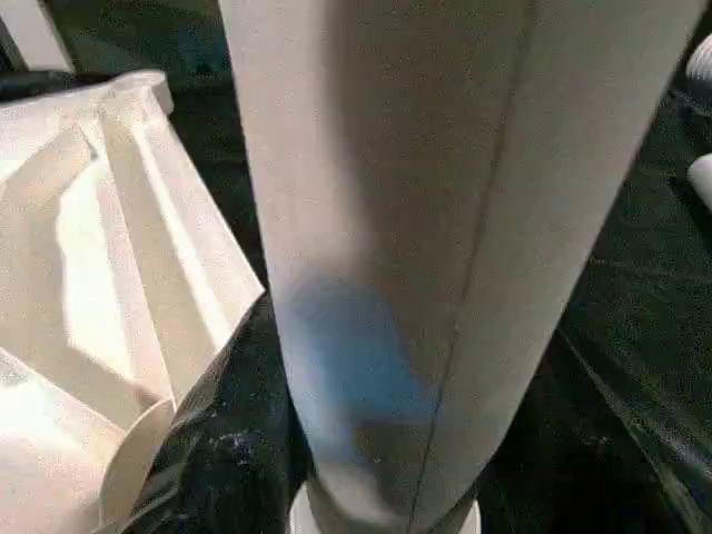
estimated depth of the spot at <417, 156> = 1.6 in
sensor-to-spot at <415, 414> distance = 2.4 in
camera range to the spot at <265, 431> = 2.6 in
